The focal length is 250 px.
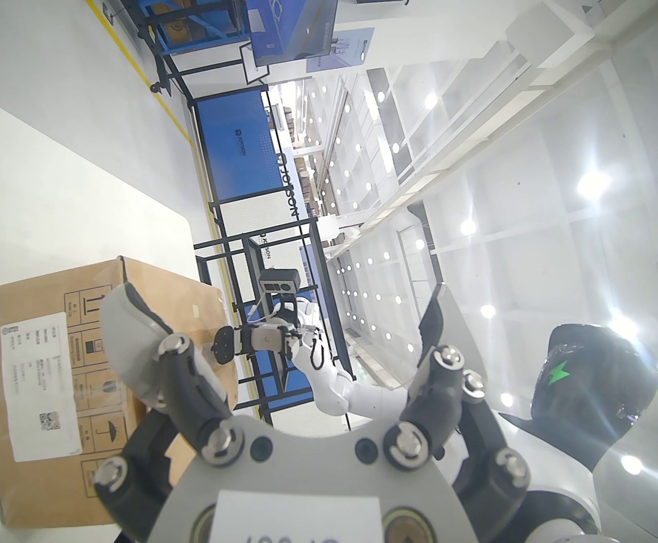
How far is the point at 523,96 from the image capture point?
3.60 meters

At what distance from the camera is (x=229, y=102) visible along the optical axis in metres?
3.14

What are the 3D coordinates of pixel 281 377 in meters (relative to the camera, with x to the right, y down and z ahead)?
(-0.238, 0.529, 1.201)

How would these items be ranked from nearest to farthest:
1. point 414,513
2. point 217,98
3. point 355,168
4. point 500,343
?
point 414,513 → point 217,98 → point 500,343 → point 355,168

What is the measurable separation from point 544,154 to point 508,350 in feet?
11.22

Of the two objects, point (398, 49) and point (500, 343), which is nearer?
point (398, 49)

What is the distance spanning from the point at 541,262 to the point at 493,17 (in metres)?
3.68

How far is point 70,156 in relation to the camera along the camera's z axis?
352mm

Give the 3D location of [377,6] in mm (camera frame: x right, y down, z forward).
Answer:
(554, -2974, 2637)

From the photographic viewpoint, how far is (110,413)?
0.19 meters

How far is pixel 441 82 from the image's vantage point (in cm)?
418.3

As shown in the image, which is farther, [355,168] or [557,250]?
[355,168]

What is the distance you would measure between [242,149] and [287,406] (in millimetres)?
3357

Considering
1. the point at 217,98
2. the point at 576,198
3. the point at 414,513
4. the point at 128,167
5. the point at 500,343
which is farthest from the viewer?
the point at 500,343

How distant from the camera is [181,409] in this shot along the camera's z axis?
0.06 meters

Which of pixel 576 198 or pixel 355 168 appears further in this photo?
pixel 355 168

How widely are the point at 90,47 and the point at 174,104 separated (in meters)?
1.29

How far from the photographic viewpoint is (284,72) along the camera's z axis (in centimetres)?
298.0

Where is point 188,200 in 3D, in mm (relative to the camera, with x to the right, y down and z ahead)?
(-1515, -766, 2559)

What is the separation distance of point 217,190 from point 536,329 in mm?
5555

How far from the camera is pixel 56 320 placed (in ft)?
0.65

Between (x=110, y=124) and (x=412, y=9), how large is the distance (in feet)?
11.19

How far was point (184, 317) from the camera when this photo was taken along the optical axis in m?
0.32
